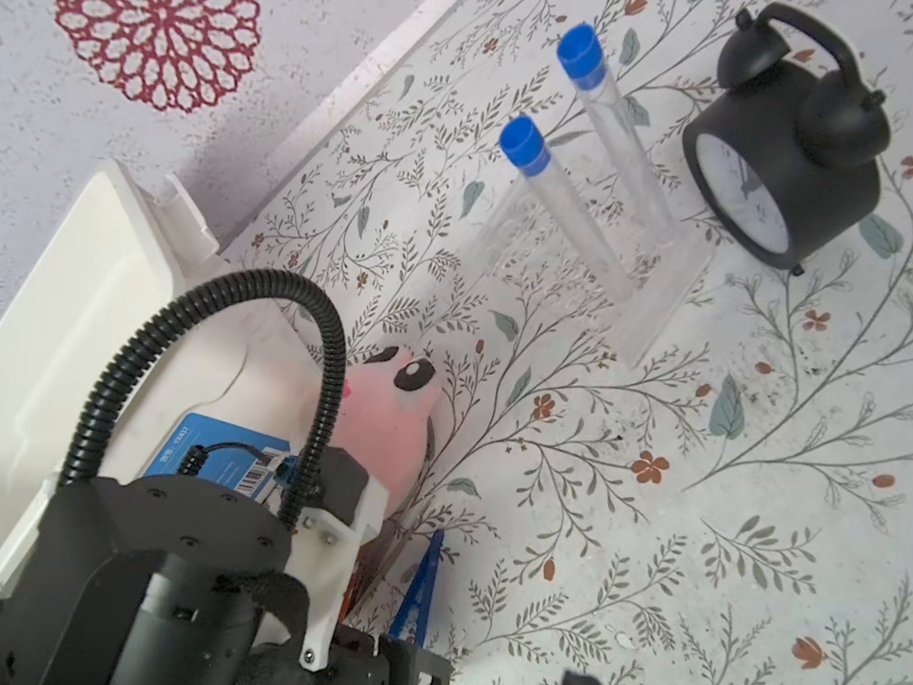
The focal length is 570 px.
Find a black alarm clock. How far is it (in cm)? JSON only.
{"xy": [780, 172], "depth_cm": 24.5}
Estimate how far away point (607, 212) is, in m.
0.380
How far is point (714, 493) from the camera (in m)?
0.294
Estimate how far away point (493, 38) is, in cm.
49.9
